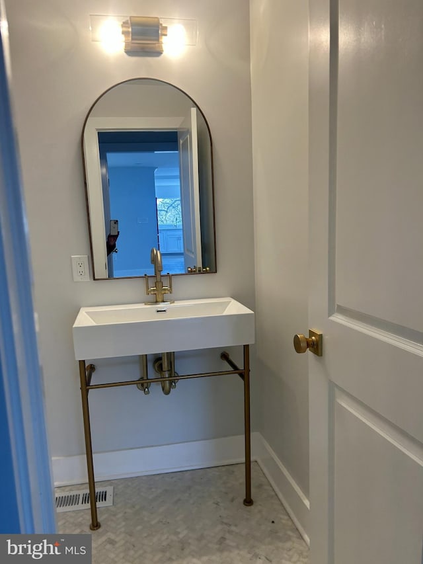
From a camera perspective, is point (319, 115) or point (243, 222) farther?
point (243, 222)

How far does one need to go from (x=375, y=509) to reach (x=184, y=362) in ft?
4.14

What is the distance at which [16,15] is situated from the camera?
1672 mm

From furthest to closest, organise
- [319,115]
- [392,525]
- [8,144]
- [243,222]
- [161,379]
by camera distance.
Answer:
[243,222]
[161,379]
[319,115]
[392,525]
[8,144]

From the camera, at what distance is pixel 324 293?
1.02m

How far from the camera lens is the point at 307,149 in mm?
1372

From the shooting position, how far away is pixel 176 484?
1.93 metres

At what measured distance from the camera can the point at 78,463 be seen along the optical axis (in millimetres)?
1965

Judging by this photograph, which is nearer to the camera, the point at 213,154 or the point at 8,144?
the point at 8,144

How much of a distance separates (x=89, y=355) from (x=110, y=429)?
0.62 metres

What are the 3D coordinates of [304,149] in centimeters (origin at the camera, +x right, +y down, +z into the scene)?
(32, -46, 139)

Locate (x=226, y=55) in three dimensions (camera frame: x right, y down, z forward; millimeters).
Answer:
(69, -1047, 1844)

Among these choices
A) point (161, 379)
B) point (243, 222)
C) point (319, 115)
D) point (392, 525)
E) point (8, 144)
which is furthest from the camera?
point (243, 222)

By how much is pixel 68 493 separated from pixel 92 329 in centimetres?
91

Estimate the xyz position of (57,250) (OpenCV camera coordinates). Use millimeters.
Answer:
(-708, -146, 1832)

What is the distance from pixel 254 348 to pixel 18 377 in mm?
1719

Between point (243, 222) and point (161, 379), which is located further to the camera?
point (243, 222)

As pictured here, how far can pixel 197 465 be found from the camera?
6.75ft

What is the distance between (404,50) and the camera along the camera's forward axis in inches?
26.7

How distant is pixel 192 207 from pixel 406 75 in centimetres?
130

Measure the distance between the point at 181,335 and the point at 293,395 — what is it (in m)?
0.53

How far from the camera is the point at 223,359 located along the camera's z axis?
6.63 ft

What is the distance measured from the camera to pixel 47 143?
5.79ft
